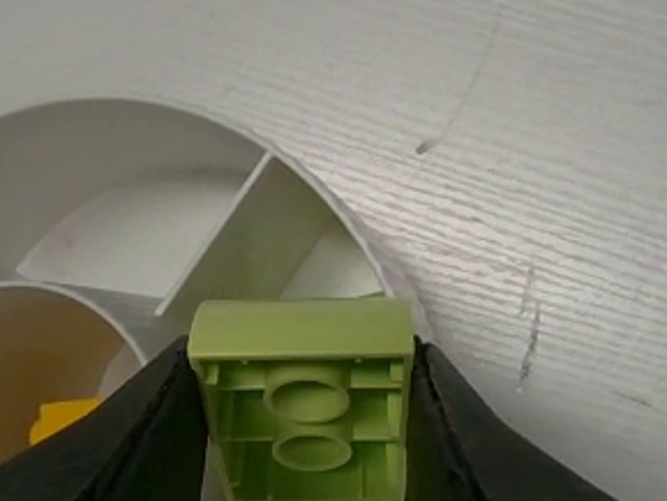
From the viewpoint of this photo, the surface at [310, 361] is 136 millimetres away.
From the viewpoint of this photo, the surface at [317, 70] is 290 millimetres away.
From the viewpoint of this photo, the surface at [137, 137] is 221 millimetres away.
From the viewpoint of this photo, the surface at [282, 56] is 293 millimetres away.
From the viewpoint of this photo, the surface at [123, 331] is 165 millimetres away.
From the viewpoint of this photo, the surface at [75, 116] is 207 millimetres away.
